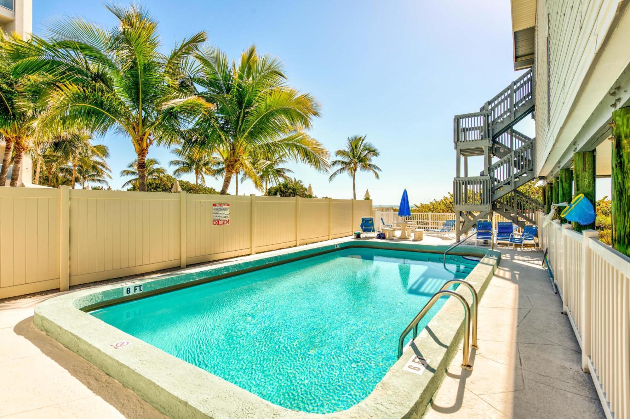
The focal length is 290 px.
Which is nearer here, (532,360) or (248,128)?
(532,360)

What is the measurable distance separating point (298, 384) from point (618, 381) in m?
2.37

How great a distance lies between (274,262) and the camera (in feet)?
26.7

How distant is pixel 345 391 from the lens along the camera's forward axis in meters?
2.74

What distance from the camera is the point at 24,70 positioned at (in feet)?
19.1

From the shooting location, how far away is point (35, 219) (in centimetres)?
469

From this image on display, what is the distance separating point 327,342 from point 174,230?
15.5 ft

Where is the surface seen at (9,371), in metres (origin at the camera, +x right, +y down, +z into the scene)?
(-2.74, 1.45, 2.56)

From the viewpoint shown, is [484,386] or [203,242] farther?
[203,242]

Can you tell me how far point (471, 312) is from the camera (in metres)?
3.15

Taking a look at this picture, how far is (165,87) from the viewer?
717 centimetres

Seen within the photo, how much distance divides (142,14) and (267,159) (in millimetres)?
5312

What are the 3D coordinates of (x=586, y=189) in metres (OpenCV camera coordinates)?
(3.84, -0.29, 4.05)

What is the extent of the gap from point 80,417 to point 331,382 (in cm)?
201

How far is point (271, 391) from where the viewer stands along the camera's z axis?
9.01 feet

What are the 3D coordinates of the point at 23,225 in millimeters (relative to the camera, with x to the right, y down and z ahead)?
(-4650, 261, 4559)

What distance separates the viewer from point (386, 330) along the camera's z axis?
4027 millimetres

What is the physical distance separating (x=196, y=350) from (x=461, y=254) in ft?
29.0

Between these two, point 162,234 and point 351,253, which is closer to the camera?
point 162,234

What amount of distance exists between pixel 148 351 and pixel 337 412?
1.82m

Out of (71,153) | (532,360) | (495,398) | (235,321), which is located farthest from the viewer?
(71,153)

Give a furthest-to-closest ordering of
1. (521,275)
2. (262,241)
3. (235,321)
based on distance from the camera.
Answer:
(262,241) > (521,275) > (235,321)

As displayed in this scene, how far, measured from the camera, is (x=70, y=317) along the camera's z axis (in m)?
3.30
